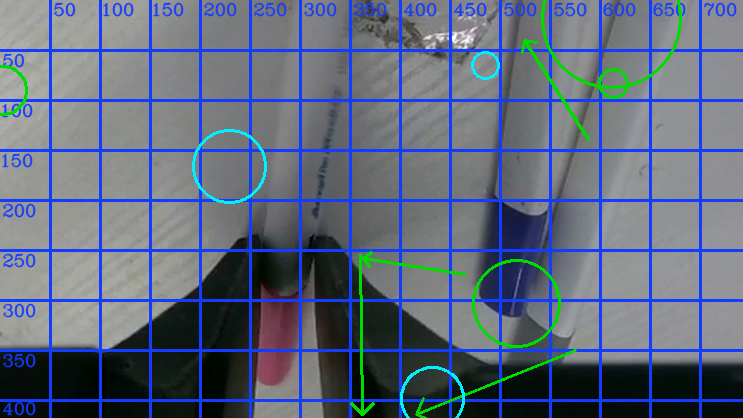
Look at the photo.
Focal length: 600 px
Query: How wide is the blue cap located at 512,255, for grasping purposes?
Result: That'd be about 0.5 inches.
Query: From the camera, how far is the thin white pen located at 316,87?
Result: Its depth is about 5.1 inches.
